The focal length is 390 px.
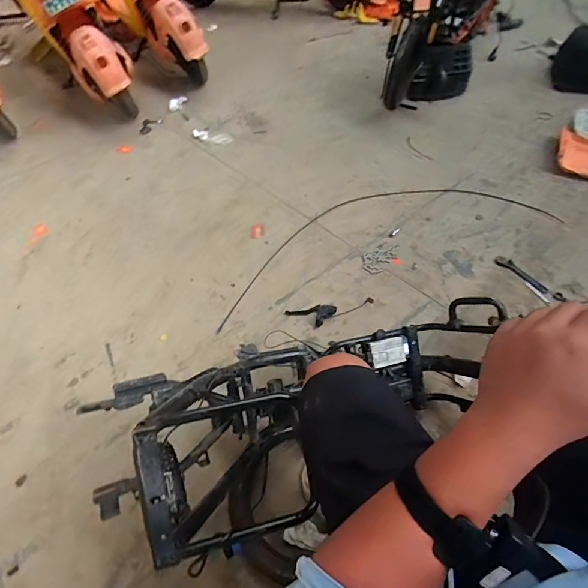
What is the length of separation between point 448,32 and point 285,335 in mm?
1767

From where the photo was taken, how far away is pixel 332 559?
0.997 ft

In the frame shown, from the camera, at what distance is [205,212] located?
1566mm

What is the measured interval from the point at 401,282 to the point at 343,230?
32.6 cm

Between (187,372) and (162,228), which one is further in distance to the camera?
(162,228)

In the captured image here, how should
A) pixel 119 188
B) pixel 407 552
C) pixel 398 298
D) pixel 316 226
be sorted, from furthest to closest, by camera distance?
pixel 119 188, pixel 316 226, pixel 398 298, pixel 407 552

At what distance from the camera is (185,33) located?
186.6 cm

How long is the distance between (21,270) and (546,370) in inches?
66.66

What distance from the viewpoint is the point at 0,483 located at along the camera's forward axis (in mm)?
1006

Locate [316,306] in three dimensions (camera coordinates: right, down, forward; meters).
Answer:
(0.076, 0.043, 1.300)

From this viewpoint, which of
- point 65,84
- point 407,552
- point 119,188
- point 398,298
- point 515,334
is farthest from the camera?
point 65,84

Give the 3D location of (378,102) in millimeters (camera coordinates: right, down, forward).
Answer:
(424, -964, 1945)

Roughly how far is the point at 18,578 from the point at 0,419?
1.380ft

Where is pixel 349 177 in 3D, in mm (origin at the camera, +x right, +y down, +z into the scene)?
(247, -517, 1722)

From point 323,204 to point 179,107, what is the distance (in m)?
1.00

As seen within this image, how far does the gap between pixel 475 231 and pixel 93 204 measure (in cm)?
159.7

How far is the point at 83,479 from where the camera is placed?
40.25 inches

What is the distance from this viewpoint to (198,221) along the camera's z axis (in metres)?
1.56

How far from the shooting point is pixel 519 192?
5.388 feet

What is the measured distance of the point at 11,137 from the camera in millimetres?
1874

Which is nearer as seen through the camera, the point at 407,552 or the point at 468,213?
the point at 407,552

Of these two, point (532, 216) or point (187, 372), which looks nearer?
point (187, 372)

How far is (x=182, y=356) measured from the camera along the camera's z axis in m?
1.22
